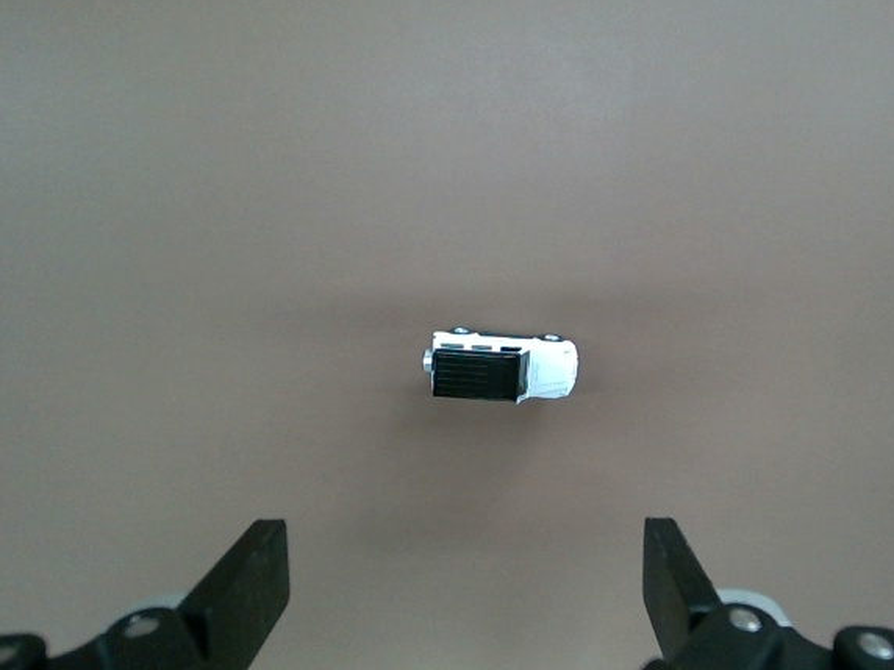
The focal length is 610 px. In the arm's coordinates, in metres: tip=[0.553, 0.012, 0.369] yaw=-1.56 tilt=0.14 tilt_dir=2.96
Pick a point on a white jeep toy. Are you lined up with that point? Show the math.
White jeep toy: at (471, 364)
Going straight down, the gripper lands at: (504, 275)
Offset right in the image ≈ -0.028 m
Offset up in the image ≈ -0.064 m
Image right, in the arm's axes = (cos(yaw), sin(yaw)) = (cos(-1.56), sin(-1.56)) = (0.011, -1.000)
Image up, in the arm's axes = (-sin(yaw), cos(yaw)) = (1.000, 0.011)
Move = offset right × image right + offset up × image up = -0.028 × (0.011, -1.000) + (-0.064) × (1.000, 0.011) = (-0.064, 0.027) m
Target = tip + move = (0.553, 0.012) + (-0.064, 0.027) = (0.489, 0.039) m
Distance to move = √((-0.064)² + 0.027²) = 0.069 m
Lined up (within 0.02 m)? 0.069 ≥ 0.02, so no
